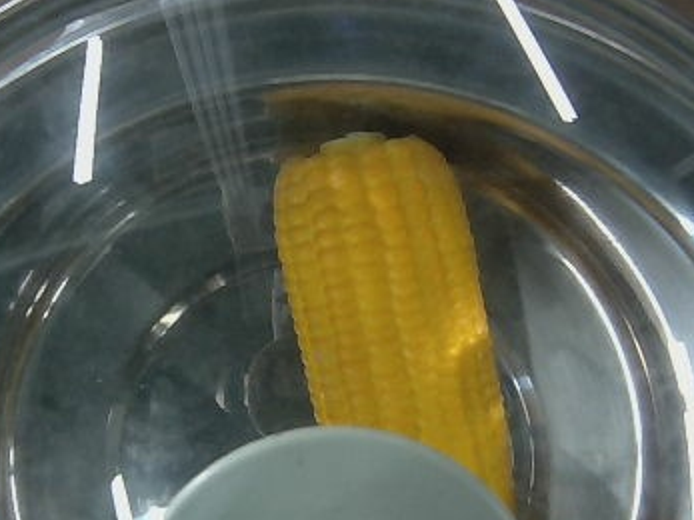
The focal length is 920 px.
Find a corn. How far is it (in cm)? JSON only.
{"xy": [375, 243], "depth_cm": 22.2}
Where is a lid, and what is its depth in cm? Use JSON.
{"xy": [15, 327], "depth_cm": 25.4}
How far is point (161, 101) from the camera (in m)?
0.222
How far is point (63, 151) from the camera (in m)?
0.222
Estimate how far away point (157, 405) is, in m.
0.291
